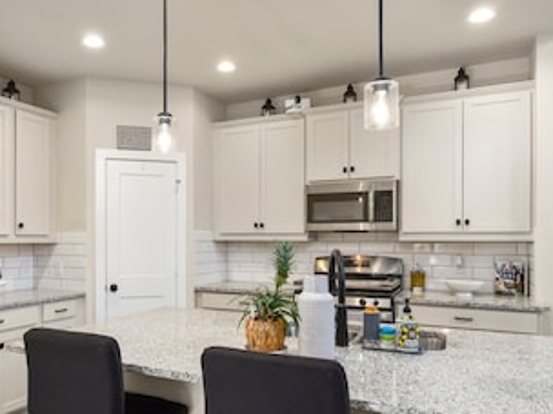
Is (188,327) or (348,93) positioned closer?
(188,327)

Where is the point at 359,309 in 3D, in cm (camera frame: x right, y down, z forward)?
(60, 79, 364)

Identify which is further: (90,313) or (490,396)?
(90,313)

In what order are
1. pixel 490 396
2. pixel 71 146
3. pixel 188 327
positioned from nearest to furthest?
1. pixel 490 396
2. pixel 188 327
3. pixel 71 146

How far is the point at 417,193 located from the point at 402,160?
28 cm

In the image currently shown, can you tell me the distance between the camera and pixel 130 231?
12.9ft

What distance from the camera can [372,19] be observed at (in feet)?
10.2

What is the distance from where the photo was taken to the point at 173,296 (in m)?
4.08

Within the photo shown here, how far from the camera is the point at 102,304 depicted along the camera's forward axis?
377cm

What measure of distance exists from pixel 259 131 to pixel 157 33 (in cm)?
144

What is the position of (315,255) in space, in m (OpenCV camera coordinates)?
(0.33, 0.45, 4.40)

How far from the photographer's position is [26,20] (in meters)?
2.91

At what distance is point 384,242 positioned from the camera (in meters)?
4.18

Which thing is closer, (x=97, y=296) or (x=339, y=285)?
(x=339, y=285)

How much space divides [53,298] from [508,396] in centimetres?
323

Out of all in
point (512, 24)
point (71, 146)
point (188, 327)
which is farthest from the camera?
point (71, 146)

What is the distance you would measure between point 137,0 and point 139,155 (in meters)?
1.51

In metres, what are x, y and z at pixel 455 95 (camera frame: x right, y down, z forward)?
(1.31, -0.82, 3.79)

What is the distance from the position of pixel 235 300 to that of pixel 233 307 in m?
0.10

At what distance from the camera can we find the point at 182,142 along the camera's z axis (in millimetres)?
4262

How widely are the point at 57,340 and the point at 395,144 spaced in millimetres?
3103

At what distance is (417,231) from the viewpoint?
3845 mm

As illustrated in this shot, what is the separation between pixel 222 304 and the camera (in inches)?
161
